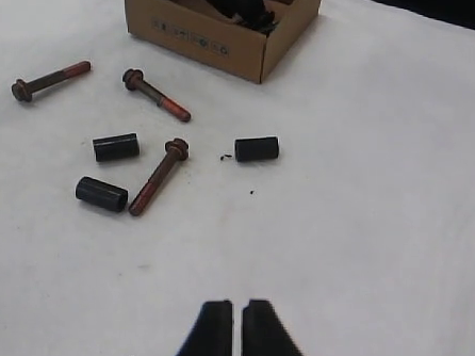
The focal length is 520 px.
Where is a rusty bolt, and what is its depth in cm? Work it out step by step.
Pixel: (22, 90)
Edge pixels: (13, 93), (79, 75)
Size in pixels = sqrt((79 - 13)**2 + (93 - 75)**2) = 68 px
Real size ~ 6.2 cm
Depth = focal length * real size / size in pixels = 520 * 6.2 / 68 = 47.4 cm
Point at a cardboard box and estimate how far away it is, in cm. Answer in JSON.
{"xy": [166, 15], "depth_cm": 49.5}
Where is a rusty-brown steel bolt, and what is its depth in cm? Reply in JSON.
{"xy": [176, 148], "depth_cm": 41.6}
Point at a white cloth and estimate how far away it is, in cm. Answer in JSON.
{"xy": [404, 236], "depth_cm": 39.2}
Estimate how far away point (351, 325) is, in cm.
34.2
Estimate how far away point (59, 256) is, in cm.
36.0
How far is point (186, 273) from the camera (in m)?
0.36
